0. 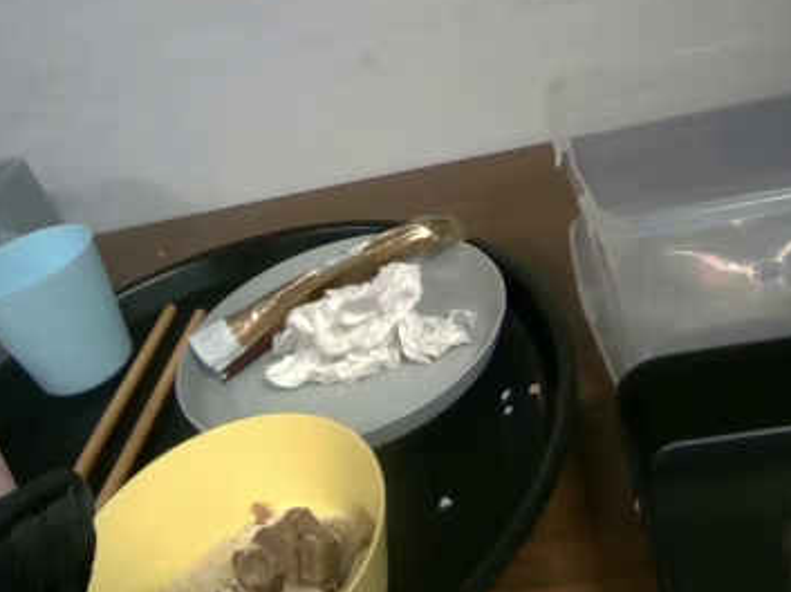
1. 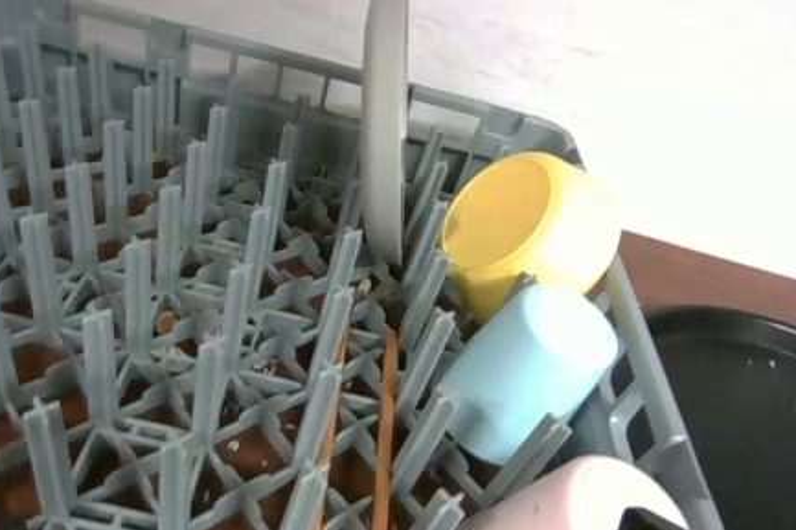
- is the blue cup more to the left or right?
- right
